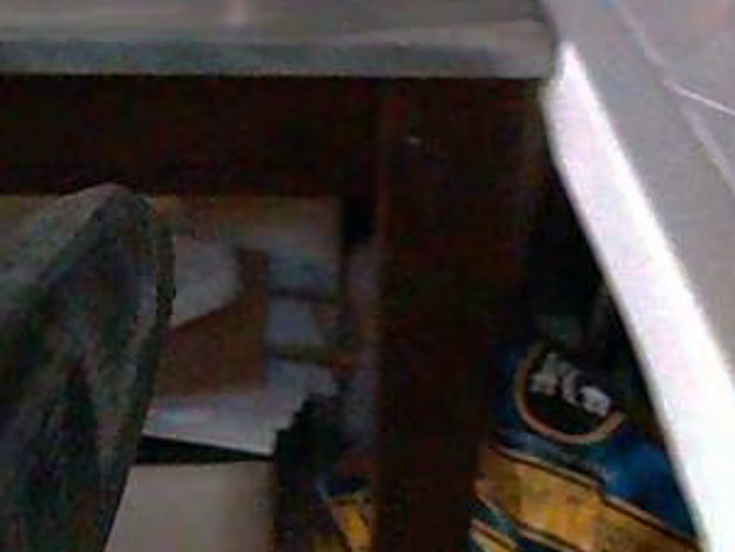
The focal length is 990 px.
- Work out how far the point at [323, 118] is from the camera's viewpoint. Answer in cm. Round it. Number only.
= 39
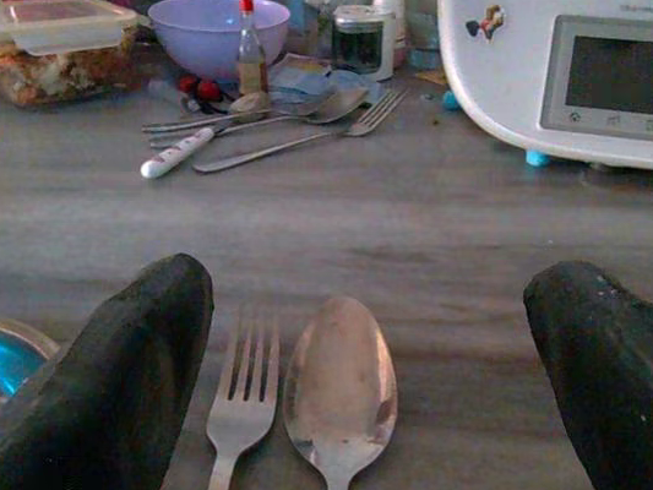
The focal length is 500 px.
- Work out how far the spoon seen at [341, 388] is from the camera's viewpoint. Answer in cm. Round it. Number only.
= 18
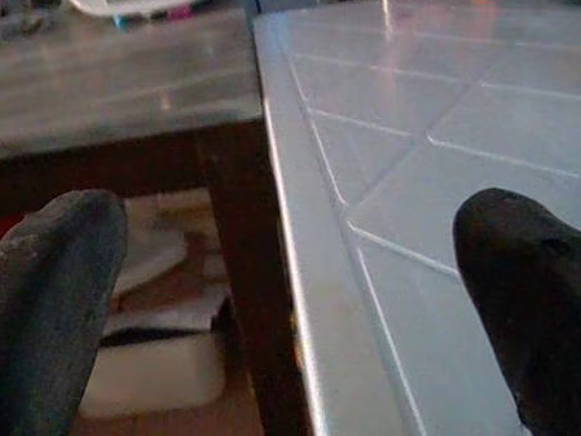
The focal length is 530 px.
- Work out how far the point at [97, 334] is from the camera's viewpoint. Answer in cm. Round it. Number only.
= 9
